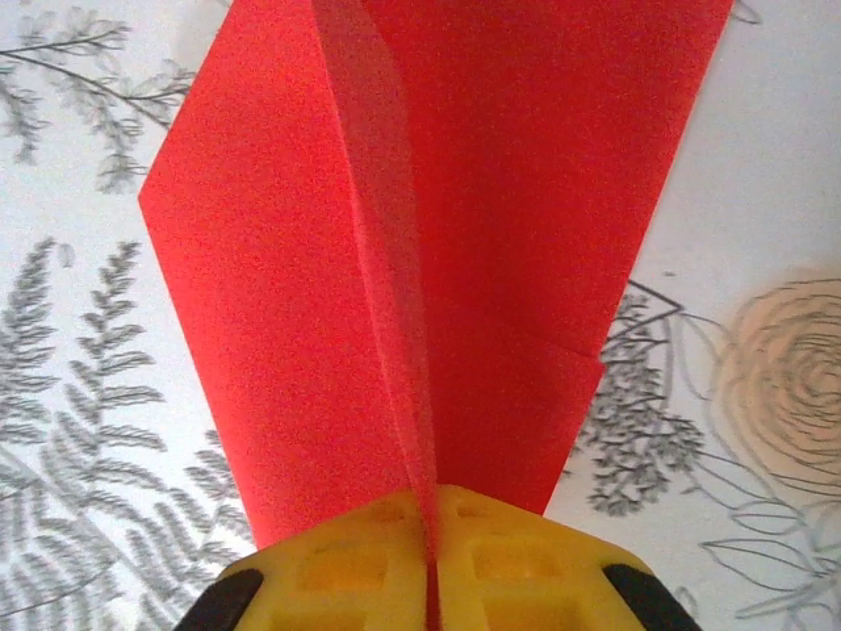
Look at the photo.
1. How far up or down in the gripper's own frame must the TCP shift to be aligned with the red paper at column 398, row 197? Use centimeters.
Move 5.1 cm up.
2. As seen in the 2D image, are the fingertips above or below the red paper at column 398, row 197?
The fingertips appear below the red paper at column 398, row 197 in the 2D image.
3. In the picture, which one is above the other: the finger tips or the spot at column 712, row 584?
The finger tips appear above the spot at column 712, row 584 in the picture.
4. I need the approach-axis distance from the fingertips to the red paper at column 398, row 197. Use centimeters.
The red paper at column 398, row 197 is 2.9 cm ahead.
